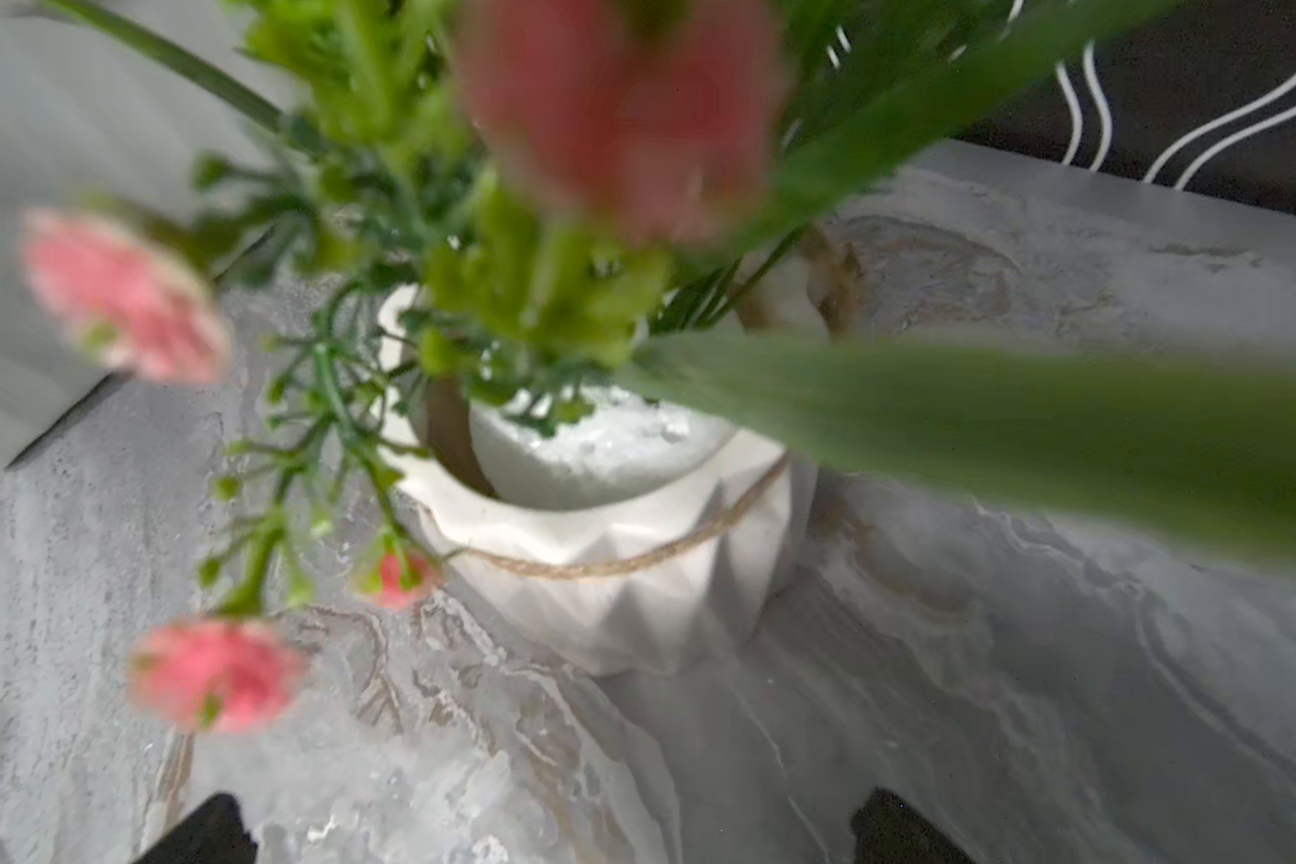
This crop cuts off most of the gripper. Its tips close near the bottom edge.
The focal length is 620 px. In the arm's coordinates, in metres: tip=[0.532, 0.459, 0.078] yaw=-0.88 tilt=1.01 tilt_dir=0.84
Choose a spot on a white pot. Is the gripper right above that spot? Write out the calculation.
White pot: pixel (640, 581)
Going straight down, the gripper lands at: (620, 847)
Offset right in the picture ≈ 0.015 m
Offset up in the picture ≈ 0.034 m
Picture right, in the arm's axes = (cos(yaw), sin(yaw)) = (cos(-0.88), sin(-0.88)) = (0.637, -0.771)
Picture up, in the arm's axes = (-sin(yaw), cos(yaw)) = (0.771, 0.637)
Move = offset right * picture right + offset up * picture up = 0.015 * (0.637, -0.771) + 0.034 * (0.771, 0.637) = (0.036, 0.010) m
New position = tip + move = (0.532, 0.459) + (0.036, 0.010) = (0.568, 0.469) m
Distance to move = sqrt(0.036^2 + 0.010^2) = 0.037 m
Lined up (within 0.02 m)? 0.037 >= 0.02, so no
